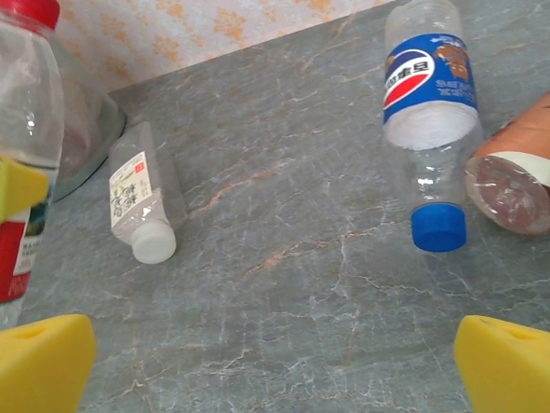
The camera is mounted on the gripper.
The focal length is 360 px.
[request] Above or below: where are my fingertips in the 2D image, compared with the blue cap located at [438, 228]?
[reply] below
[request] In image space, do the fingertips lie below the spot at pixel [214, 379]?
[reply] no
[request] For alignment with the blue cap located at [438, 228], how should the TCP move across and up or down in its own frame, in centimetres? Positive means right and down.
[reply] (9.3, 3.4)
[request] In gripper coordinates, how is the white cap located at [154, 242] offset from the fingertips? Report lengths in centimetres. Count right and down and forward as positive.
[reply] (-11.1, 11.5, 21.6)
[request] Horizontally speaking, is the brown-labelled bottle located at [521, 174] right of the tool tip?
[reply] yes
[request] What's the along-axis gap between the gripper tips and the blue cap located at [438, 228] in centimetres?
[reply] 10.8
